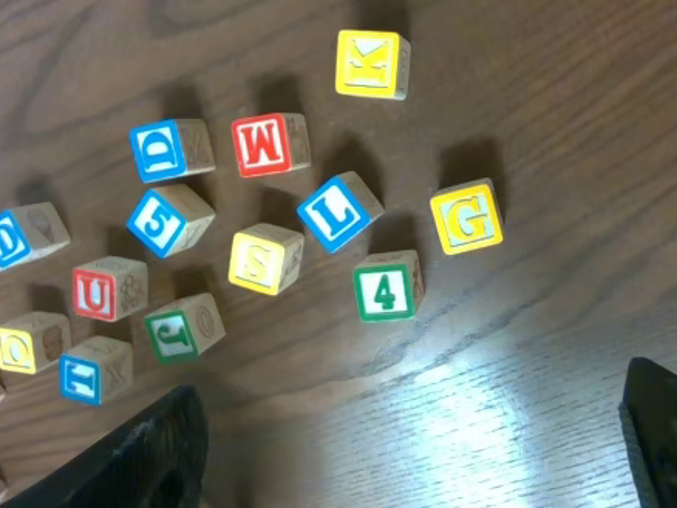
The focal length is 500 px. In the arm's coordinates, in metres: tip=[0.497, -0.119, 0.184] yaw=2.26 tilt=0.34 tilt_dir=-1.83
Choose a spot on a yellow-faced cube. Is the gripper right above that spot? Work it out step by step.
Yellow-faced cube: pixel (462, 204)
Spot straight below the gripper: (466, 251)
Error right in the image ≈ -0.002 m
Error up in the image ≈ 0.023 m
Image right, in the arm's axes = (cos(yaw), sin(yaw)) = (cos(2.26), sin(2.26)) = (-0.636, 0.772)
Image up, in the arm's axes = (-sin(yaw), cos(yaw)) = (-0.772, -0.636)
Move = error right × image right + error up × image up = -0.002 × (-0.636, 0.772) + 0.023 × (-0.772, -0.636) = (-0.016, -0.016) m
Goal = tip + move = (0.497, -0.119) + (-0.016, -0.016) = (0.481, -0.135) m
Length of the move = √((-0.016)² + (-0.016)²) = 0.023 m
Lined up (within 0.02 m)? 0.023 ≥ 0.02, so no
